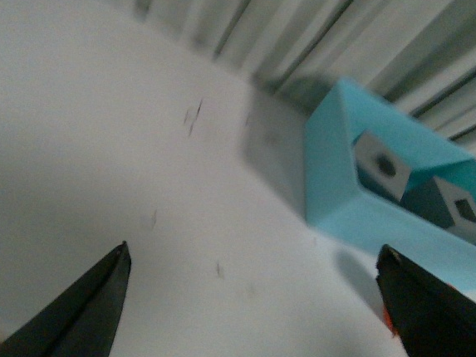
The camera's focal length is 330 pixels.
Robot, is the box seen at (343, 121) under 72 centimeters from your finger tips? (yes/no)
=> Yes
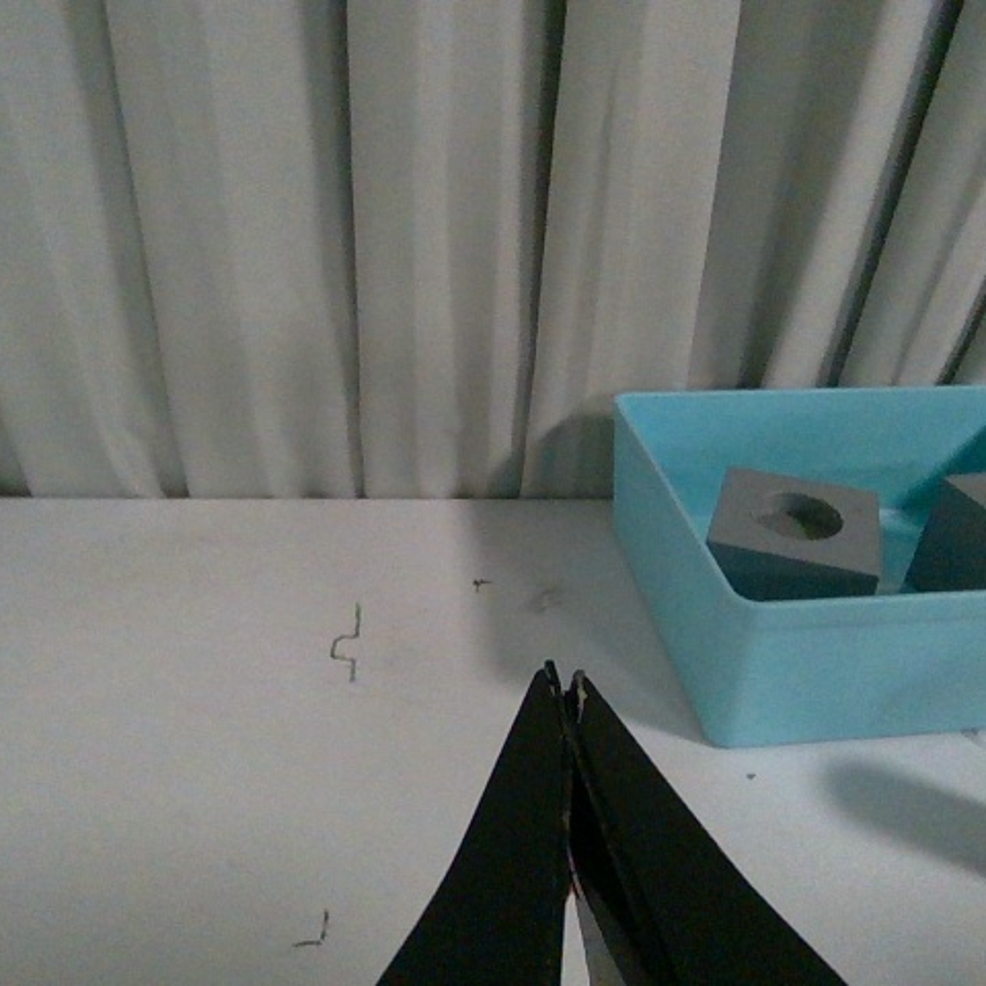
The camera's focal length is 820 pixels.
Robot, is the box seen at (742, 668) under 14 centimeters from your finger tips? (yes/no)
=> No
